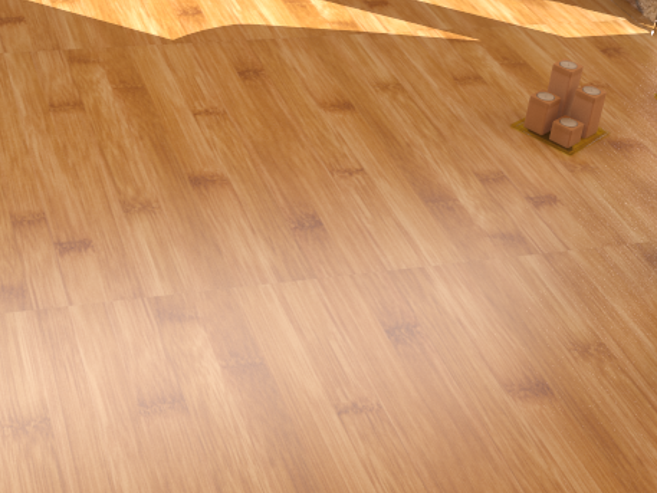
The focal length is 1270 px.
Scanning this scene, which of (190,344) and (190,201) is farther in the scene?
(190,201)

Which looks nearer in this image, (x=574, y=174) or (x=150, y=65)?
(x=574, y=174)

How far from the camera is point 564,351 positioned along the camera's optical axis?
194 cm

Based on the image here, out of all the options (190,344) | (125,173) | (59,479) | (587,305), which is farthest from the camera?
(125,173)

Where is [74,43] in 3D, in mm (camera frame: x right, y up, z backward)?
(-524, 417, -2583)

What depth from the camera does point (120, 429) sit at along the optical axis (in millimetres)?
1692

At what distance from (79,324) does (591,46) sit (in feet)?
4.83

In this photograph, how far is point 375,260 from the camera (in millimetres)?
2070

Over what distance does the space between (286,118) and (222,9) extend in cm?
49

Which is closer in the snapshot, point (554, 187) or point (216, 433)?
point (216, 433)

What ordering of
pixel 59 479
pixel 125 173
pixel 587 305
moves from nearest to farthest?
pixel 59 479, pixel 587 305, pixel 125 173

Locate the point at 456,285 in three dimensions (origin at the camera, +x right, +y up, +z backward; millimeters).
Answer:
(202, -60, -2042)

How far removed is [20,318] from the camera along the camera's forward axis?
1852 millimetres

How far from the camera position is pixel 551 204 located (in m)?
2.27

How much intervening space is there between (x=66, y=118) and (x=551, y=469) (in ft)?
3.67

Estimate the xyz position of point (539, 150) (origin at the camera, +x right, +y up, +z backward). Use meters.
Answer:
(0.40, 0.18, -2.43)

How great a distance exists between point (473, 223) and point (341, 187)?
0.24m

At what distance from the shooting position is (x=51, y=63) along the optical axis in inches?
98.4

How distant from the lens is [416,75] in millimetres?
2630

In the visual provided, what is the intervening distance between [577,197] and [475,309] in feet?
1.38

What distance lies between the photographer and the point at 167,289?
6.39 feet

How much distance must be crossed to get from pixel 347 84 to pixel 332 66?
0.08 m

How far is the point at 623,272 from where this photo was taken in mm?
2126
